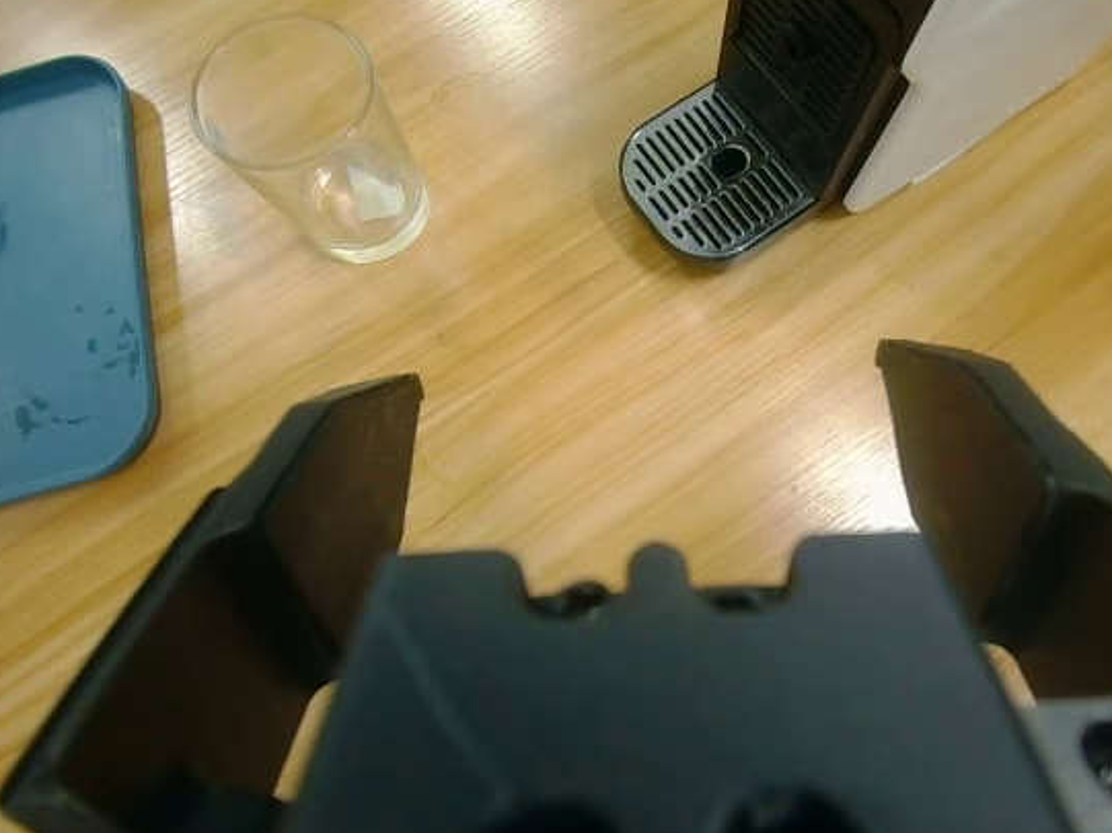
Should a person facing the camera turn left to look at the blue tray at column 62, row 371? no
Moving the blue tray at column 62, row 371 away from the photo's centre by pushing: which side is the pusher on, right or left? right
